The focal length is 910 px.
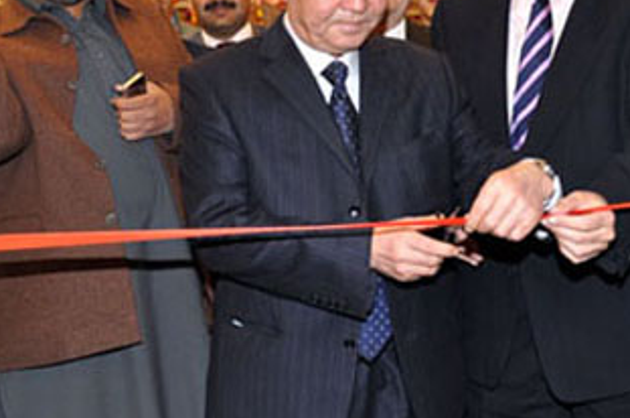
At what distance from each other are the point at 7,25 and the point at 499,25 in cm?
121

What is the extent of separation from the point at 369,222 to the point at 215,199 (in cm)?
31

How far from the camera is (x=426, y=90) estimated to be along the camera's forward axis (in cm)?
192

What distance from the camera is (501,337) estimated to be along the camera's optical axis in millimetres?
2088

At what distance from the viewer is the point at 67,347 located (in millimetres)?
2169

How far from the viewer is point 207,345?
2415 mm

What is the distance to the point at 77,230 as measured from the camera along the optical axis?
7.17 feet

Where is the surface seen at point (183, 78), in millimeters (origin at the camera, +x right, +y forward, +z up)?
(-281, 1917, 279)

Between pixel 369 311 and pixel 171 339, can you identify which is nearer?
pixel 369 311

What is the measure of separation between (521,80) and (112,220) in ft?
3.35

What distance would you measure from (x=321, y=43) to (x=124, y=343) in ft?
2.91

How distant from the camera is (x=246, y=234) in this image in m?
1.75

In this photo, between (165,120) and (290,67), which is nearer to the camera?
(290,67)

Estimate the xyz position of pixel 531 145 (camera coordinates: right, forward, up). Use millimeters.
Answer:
(471, 1982, 140)

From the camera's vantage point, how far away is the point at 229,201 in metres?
1.82

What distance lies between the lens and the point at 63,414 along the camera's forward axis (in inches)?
89.8

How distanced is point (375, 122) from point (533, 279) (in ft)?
1.67

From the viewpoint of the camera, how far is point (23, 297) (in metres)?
2.19

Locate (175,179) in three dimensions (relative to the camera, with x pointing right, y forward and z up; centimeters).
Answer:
(-37, 243, 8)

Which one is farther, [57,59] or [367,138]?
[57,59]

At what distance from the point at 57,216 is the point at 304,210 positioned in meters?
0.68
